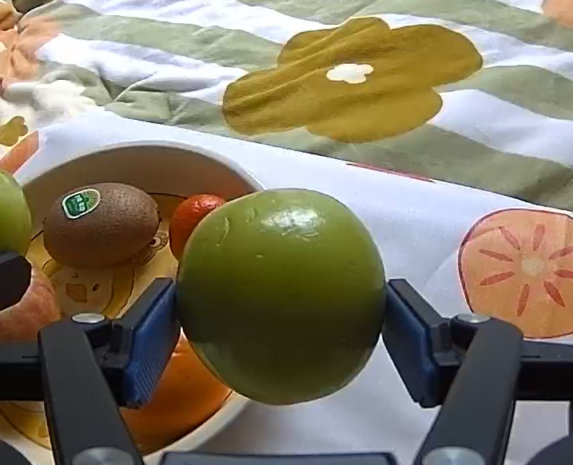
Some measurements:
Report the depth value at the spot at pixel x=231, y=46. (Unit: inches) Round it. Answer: 30 inches
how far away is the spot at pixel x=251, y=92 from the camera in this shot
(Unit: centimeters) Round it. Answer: 69 centimeters
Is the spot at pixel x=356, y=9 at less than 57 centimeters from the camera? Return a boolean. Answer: false
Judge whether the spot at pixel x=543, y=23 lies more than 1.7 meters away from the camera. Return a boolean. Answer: false
